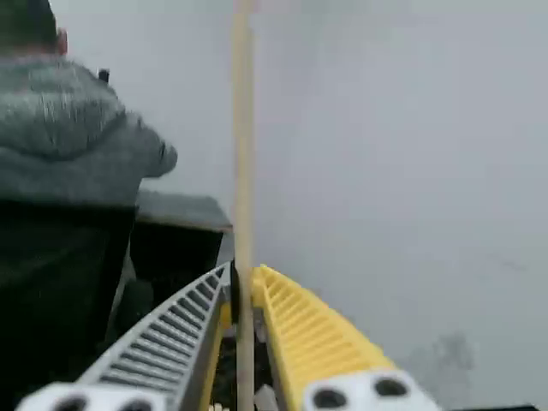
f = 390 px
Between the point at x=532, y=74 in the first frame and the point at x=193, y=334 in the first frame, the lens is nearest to the point at x=193, y=334 in the first frame.
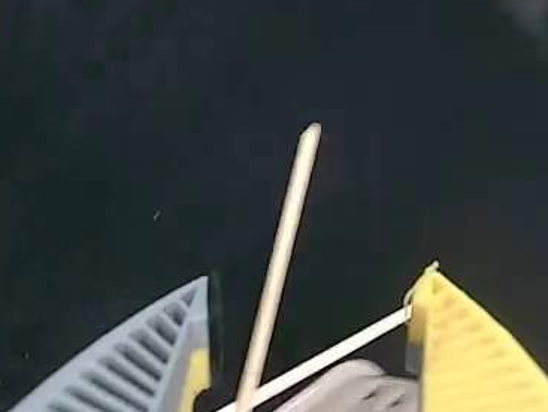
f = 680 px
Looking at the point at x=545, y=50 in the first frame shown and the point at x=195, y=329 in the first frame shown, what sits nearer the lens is the point at x=195, y=329 in the first frame shown.
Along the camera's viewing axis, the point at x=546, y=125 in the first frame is 525 mm out.
